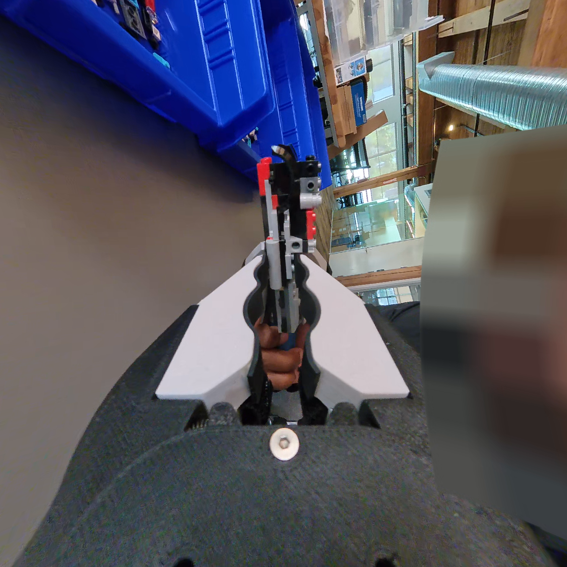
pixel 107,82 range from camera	0.18 meters.
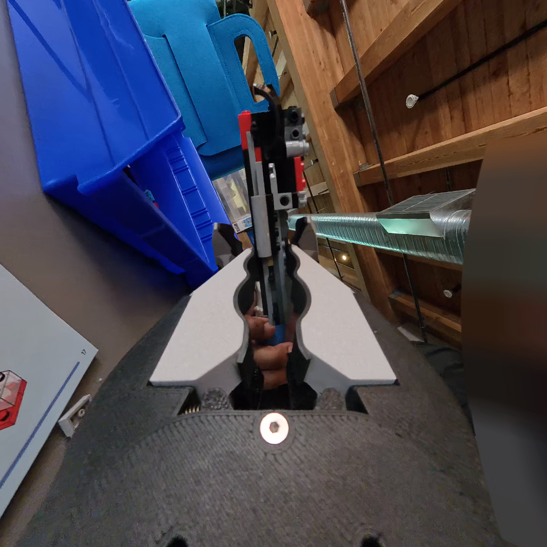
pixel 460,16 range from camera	1.95 meters.
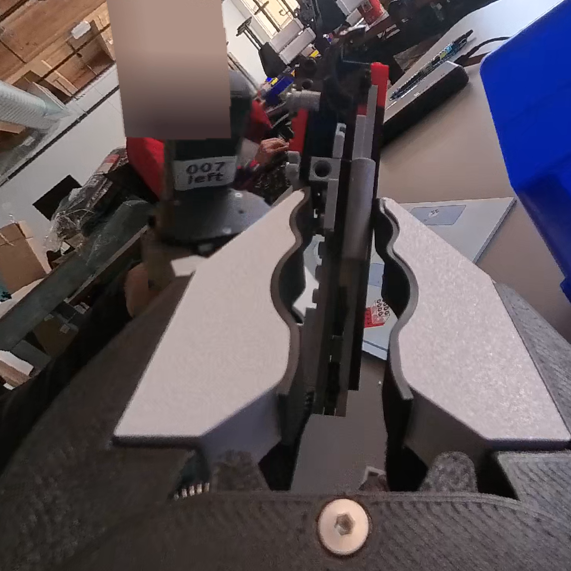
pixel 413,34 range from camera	1.24 meters.
